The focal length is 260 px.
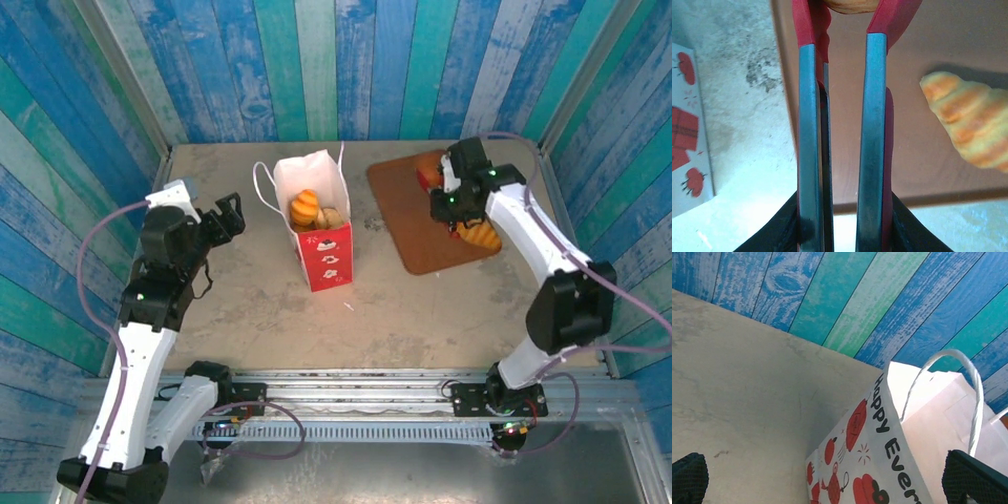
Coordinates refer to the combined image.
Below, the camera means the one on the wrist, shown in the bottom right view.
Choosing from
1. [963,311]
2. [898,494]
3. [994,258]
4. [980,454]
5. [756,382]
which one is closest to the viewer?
[898,494]

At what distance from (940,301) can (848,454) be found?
1.510 ft

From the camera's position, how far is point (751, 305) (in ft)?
1.97

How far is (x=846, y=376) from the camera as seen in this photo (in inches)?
25.06

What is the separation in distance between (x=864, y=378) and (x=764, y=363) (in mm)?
255

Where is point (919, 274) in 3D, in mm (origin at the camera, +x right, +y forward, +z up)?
(168, 559, 219)

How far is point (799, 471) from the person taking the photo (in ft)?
1.41

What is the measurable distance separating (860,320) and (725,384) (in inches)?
13.58

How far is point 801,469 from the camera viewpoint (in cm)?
43.5

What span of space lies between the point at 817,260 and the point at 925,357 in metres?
0.38

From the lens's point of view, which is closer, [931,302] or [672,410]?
[672,410]

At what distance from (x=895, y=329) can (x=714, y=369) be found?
1.400 ft

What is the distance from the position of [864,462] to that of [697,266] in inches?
20.96

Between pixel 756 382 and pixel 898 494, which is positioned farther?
pixel 756 382

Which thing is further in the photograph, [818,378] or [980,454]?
[818,378]

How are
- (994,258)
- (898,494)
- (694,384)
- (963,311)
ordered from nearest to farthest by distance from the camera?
(898,494) → (694,384) → (994,258) → (963,311)

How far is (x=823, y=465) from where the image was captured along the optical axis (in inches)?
14.38

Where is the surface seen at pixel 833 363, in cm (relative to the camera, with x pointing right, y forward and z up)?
(-1.7, 64.5, 3.7)

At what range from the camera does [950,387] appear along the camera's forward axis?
0.33 metres

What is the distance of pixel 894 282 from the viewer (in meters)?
0.57

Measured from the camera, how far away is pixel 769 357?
55.8cm

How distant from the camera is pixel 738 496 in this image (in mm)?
363

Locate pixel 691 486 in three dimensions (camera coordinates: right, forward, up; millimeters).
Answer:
(-49, 83, -36)
